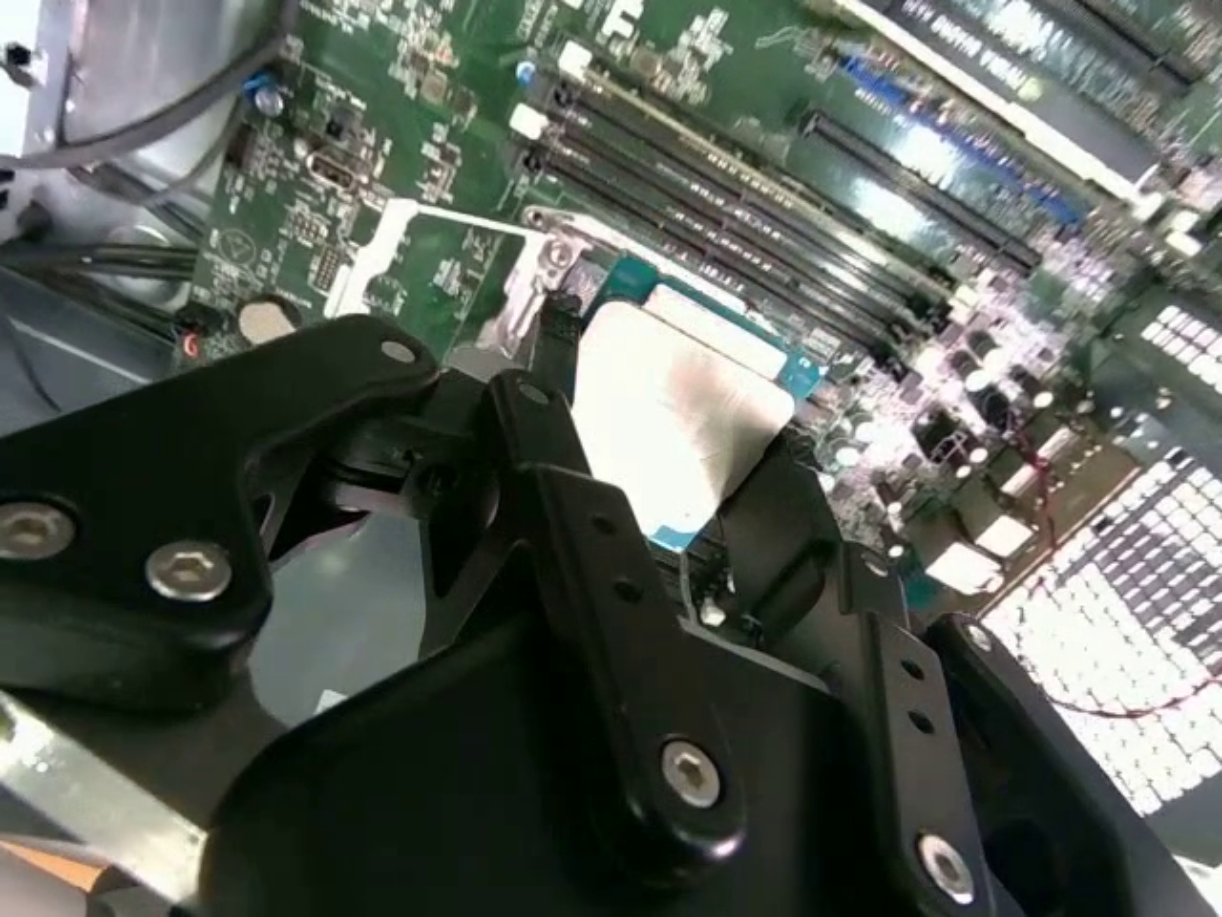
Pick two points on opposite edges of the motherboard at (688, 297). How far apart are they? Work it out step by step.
Actual size ≈ 32.5 cm
Edge pixels: (195, 297), (1140, 297)
Apparent size = 1140 − 195 = 945 px
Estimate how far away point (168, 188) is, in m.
0.260
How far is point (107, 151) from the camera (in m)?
0.181
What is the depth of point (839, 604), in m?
0.107
